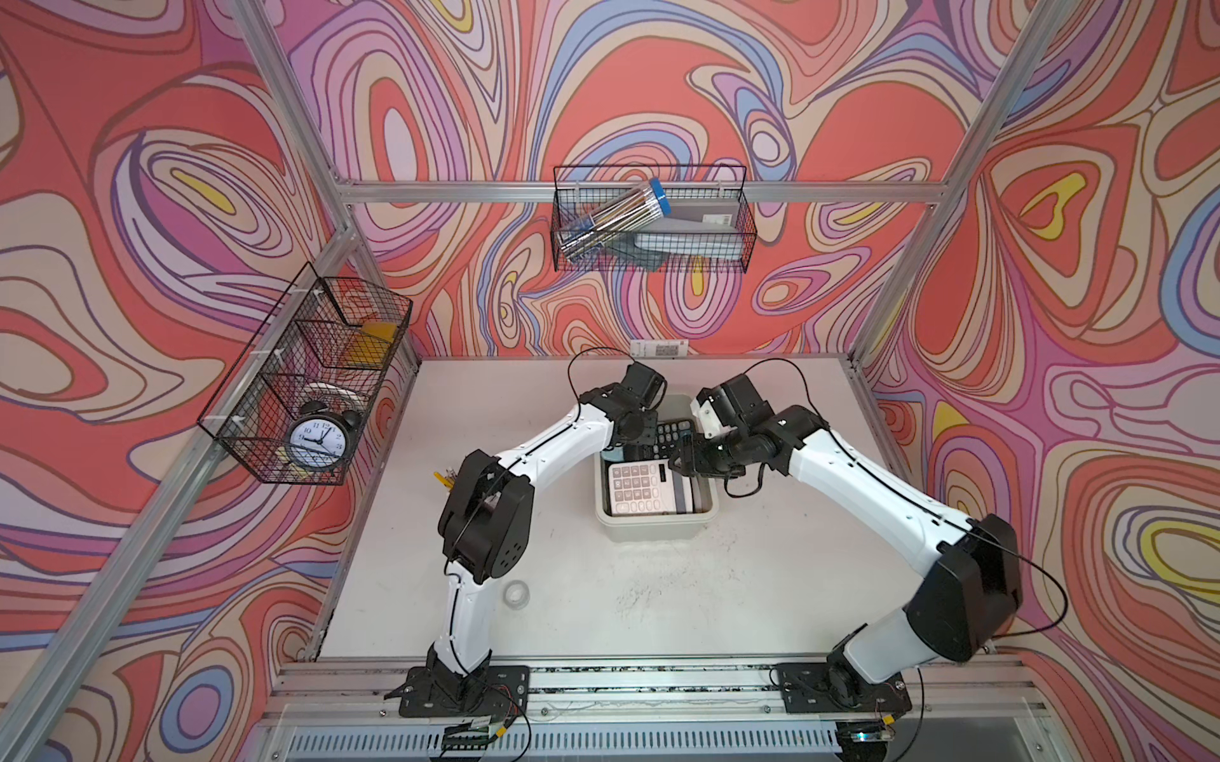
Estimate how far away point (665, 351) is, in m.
1.232
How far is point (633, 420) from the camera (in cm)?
70.8
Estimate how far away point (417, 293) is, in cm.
111.2
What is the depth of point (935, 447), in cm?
97.7
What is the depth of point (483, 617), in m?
0.612
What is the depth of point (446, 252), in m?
1.032
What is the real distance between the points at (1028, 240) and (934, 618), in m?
0.661
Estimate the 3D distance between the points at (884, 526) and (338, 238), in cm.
104.9
